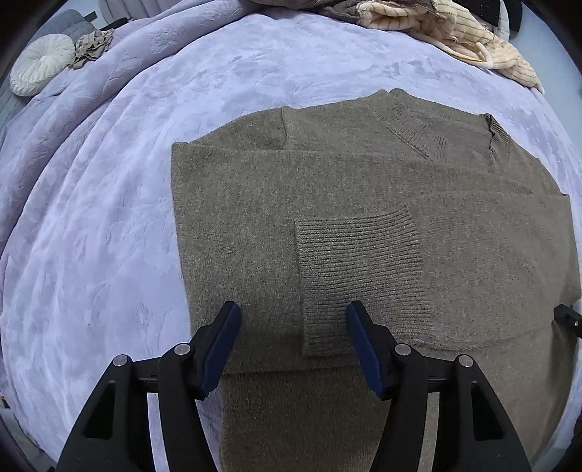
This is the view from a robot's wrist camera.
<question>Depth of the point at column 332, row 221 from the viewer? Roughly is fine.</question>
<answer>approx. 5 inches</answer>
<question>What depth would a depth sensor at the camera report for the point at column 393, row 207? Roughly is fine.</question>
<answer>approx. 5 inches</answer>
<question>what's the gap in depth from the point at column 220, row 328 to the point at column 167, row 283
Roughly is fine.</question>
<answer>approx. 2 inches</answer>
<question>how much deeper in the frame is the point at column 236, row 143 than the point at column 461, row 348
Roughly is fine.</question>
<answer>approx. 2 inches</answer>
